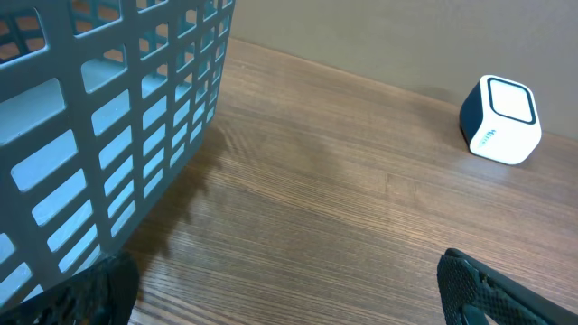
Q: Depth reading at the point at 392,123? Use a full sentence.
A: The estimated depth of the point at 392,123 from the camera is 473 millimeters.
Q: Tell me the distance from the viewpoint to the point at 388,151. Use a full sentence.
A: Measured from the camera, the point at 388,151 is 412 millimeters away.
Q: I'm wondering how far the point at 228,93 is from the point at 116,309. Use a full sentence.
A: The distance from the point at 116,309 to the point at 228,93 is 383 millimeters.
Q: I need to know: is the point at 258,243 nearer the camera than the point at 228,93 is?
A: Yes.
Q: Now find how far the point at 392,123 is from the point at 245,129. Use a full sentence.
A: The real-world distance between the point at 245,129 and the point at 392,123 is approximately 242 millimeters.
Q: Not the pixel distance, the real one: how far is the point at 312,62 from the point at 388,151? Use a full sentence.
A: The estimated distance from the point at 388,151 to the point at 312,62 is 267 millimeters.
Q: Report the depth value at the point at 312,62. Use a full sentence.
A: From where the picture was taken, the point at 312,62 is about 582 millimeters away.
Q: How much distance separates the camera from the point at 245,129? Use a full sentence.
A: The estimated depth of the point at 245,129 from the camera is 380 millimeters.
